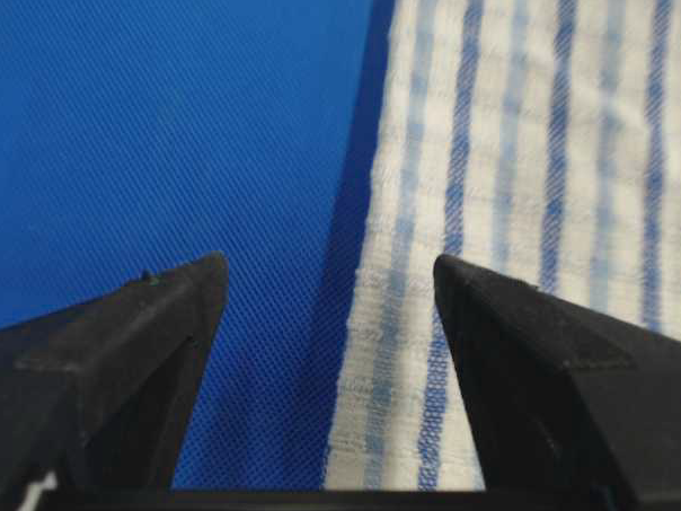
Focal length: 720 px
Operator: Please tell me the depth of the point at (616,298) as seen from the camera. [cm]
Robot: 18.5
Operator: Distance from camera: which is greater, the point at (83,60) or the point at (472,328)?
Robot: point at (83,60)
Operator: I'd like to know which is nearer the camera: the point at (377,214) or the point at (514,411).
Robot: point at (514,411)
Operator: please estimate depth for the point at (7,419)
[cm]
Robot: 8.8
